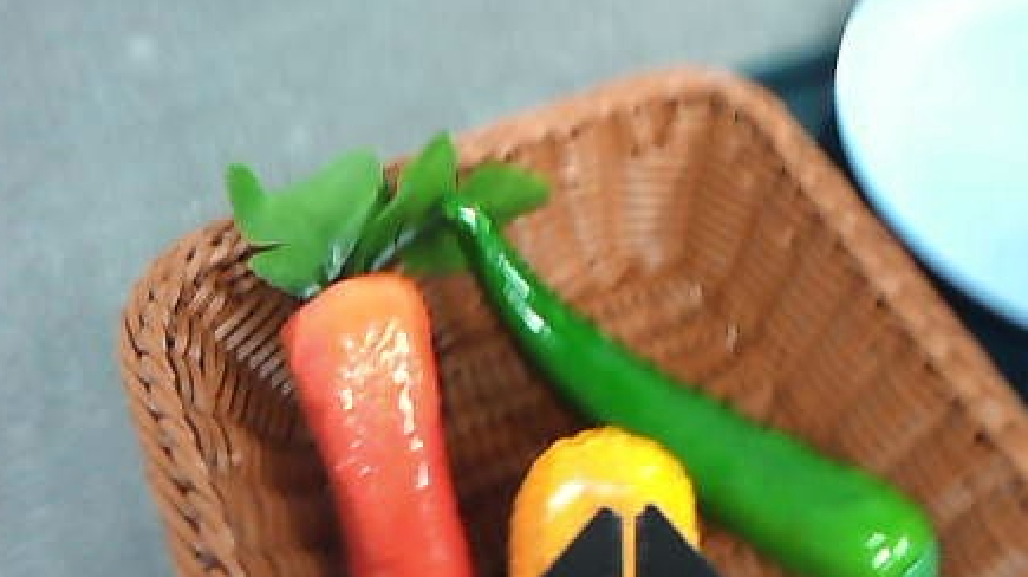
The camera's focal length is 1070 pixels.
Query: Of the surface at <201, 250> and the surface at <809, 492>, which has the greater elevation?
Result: The surface at <201, 250>.
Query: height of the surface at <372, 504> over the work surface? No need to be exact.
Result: 2 in.
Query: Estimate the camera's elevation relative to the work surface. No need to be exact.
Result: 12 in.
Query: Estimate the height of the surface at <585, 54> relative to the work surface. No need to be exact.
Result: 0 in.
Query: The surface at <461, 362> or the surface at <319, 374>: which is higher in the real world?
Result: The surface at <319, 374>.
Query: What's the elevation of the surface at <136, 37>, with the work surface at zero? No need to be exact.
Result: 0 in.
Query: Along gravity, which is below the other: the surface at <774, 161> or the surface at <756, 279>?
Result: The surface at <756, 279>.
